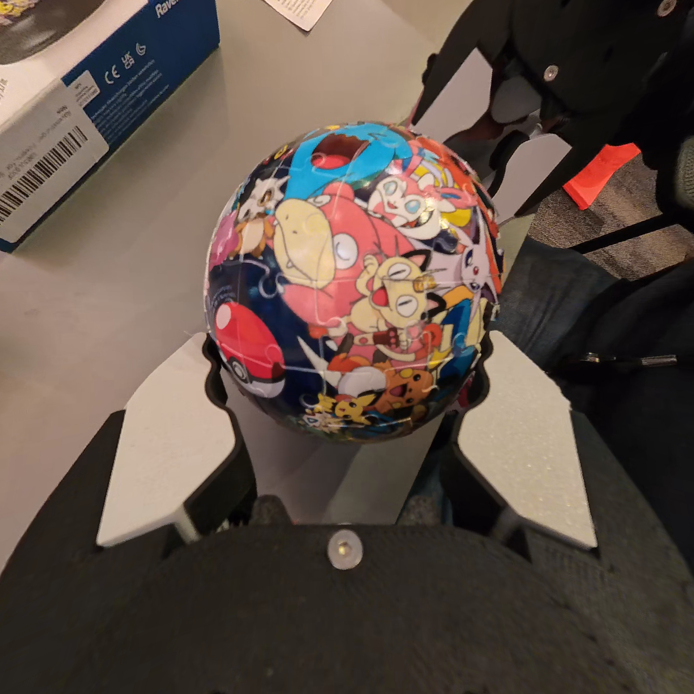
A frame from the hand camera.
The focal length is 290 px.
The camera sees the spot at pixel (186, 600) at a depth of 4 centimetres.
Along the camera's viewing axis, the spot at pixel (183, 333) is 18 centimetres out.
Of the puzzle ball at (353, 278) and the spot at pixel (165, 116), the more remote from the camera is the spot at pixel (165, 116).
In this image, the depth of the grey table at (112, 300) is roughly 17 centimetres.
The depth gap between the spot at pixel (140, 219) and the farther spot at pixel (628, 233) is 47 centimetres.
The actual distance between the grey table at (112, 300) and the puzzle ball at (353, 278) is close to 17 centimetres.
